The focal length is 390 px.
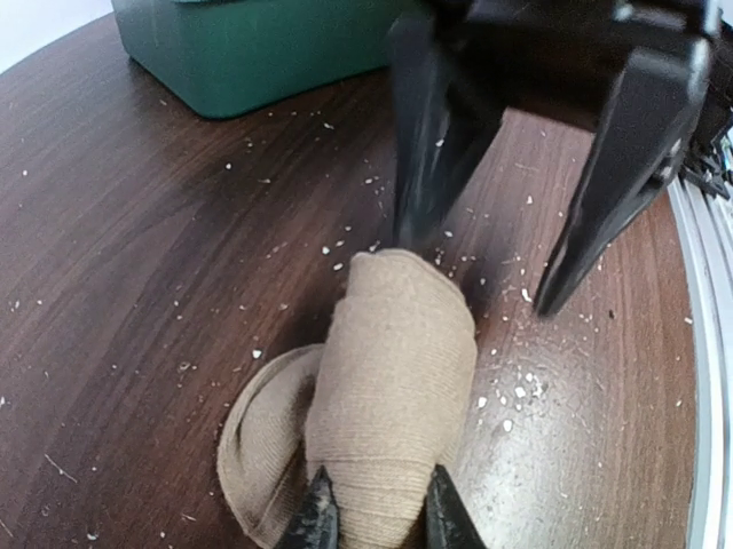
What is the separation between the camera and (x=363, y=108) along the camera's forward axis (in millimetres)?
234

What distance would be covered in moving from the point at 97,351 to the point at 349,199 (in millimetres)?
132

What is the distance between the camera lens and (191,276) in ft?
0.484

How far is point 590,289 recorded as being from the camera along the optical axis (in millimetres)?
173

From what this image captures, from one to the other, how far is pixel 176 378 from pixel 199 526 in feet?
0.174

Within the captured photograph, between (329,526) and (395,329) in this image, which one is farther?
(395,329)

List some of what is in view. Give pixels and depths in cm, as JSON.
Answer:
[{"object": "tan-brown sock", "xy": [395, 366], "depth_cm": 8.5}]

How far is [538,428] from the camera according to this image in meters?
0.130

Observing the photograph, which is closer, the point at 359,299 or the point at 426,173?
the point at 359,299

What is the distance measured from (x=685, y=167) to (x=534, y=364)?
28.5 centimetres

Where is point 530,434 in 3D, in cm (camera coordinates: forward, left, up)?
(12.8, -5.7, -5.5)

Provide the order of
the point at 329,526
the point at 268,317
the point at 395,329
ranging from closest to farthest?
the point at 329,526 < the point at 395,329 < the point at 268,317

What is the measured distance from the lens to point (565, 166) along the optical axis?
23.2 centimetres

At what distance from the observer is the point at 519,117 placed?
0.261 meters

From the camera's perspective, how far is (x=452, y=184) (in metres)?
0.144

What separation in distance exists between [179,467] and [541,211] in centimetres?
21.0

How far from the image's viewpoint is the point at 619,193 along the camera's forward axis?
3.15 inches

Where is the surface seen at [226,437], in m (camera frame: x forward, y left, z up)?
(0.112, 0.049, -0.049)
